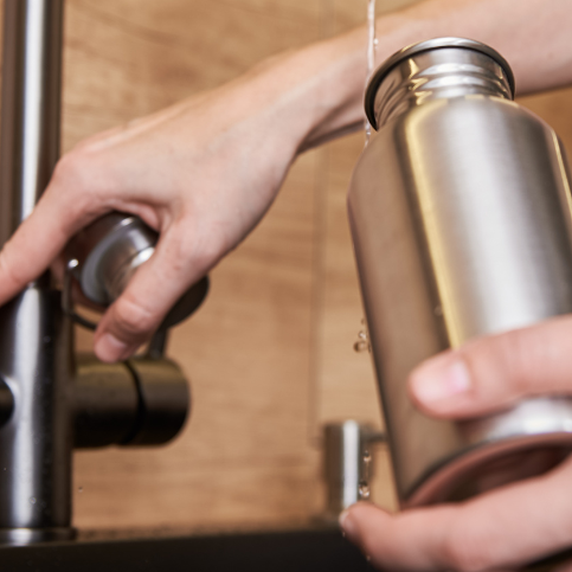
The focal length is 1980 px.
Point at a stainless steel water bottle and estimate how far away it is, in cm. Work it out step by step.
Position in the image: (464, 261)
Edges: (445, 38), (483, 490)
Size in pixels = √((483 - 445)² + (490 - 38)²) = 454 px
Actual size ≈ 14.0 cm
Distance = focal length × actual size / size in pixels = 1980 × 14.0 / 454 = 61.1 cm
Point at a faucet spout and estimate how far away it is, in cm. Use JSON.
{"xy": [34, 326], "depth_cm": 88.0}
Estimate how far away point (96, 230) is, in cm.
84.2
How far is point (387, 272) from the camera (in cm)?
61.6
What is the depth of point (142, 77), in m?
1.15
